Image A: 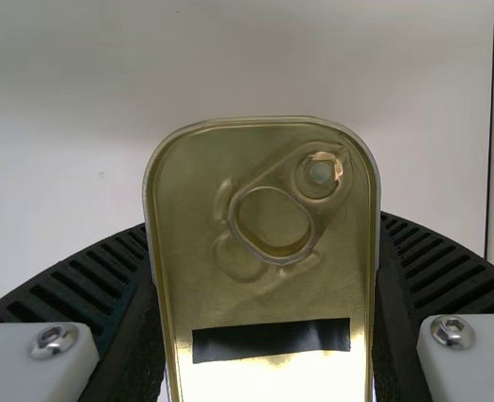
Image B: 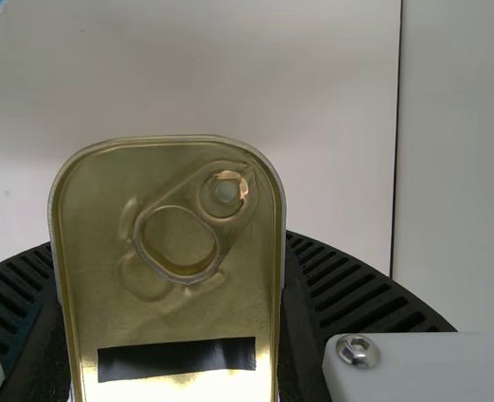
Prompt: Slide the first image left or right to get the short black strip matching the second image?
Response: Left.

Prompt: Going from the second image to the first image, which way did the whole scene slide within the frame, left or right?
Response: Right.

